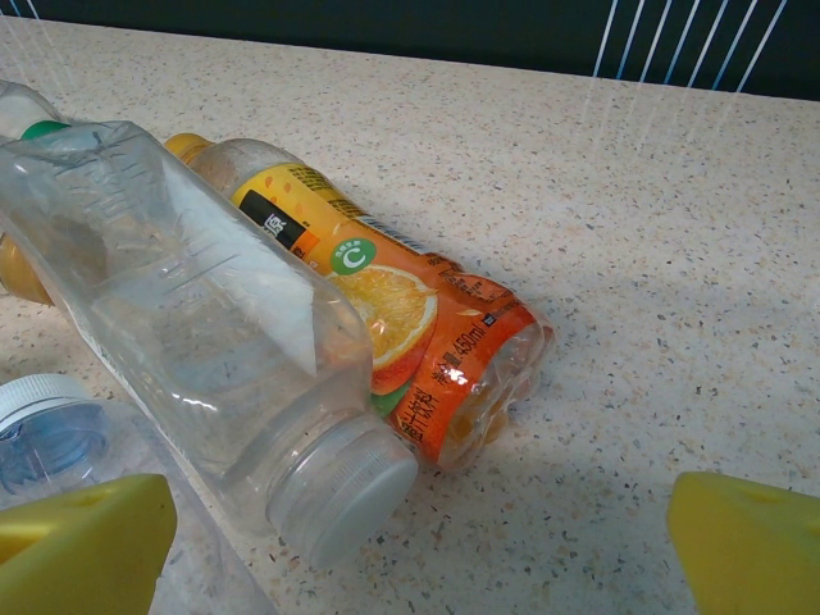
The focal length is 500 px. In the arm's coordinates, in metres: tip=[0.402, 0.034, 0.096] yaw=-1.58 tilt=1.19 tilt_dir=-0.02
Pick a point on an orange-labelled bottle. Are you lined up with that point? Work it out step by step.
Orange-labelled bottle: at (397, 314)
Where the gripper would land, going straight down: (411, 603)
Gap right in the image: about -0.005 m
Gap up in the image: about 0.065 m
Image right, in the arm's axes = (cos(yaw), sin(yaw)) = (cos(-1.58), sin(-1.58)) = (-0.009, -1.000)
Image up, in the arm's axes = (-sin(yaw), cos(yaw)) = (1.000, -0.009)
Move = gap right * image right + gap up * image up = -0.005 * (-0.009, -1.000) + 0.065 * (1.000, -0.009) = (0.065, 0.004) m
Target = tip + move = (0.402, 0.034) + (0.065, 0.004) = (0.467, 0.038) m
Distance to move = sqrt(0.065^2 + 0.004^2) = 0.065 m
Lined up (within 0.02 m)? 0.065 >= 0.02, so no
